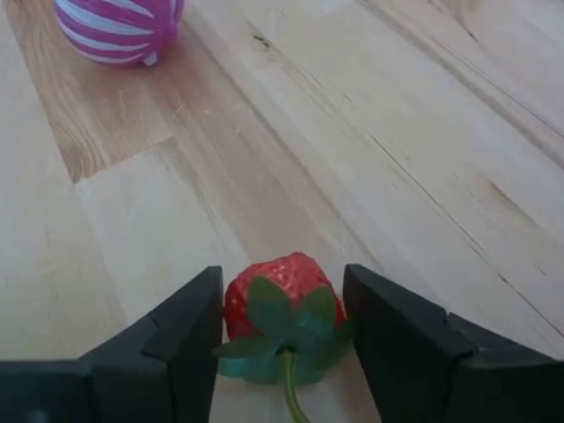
What is the depth value of the purple-and-white striped ball-shaped toy at (x=119, y=29)? [centimeters] Format: JSON
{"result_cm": 14.3}
Depth reading at the green leafy cap at (x=279, y=308)? [centimeters] Format: JSON
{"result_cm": 9.3}
Next, the distance between the green leafy cap at (x=279, y=308) and pixel (x=174, y=108). [centimeters] Format: JSON
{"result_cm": 10.5}
How far from the camera would you say pixel (x=463, y=306) is? [centimeters] Format: JSON
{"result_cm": 12.1}
Please compute the straight-line distance between the purple-and-white striped ball-shaped toy at (x=119, y=29) and pixel (x=430, y=73). [centimeters] Format: JSON
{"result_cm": 12.8}
Compute the norm of the vector from pixel (x=393, y=182) to pixel (x=388, y=343). [centimeters] Format: JSON
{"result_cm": 7.3}
